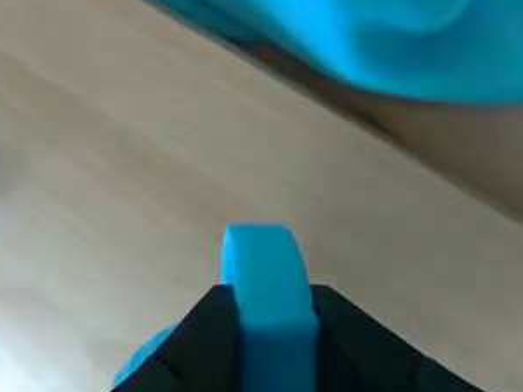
[INFO] camera depth of the point at <100, 262> (mm): 220
[INFO] sensor-to-bright blue mug at <261, 274> distance (mm): 98
[INFO] camera range to the point at <452, 222> (mm): 189
[INFO] distance from the point at <190, 115> to the bright blue mug at <261, 274> (mm): 107
[INFO] distance camera to the point at <277, 58> (mm): 209
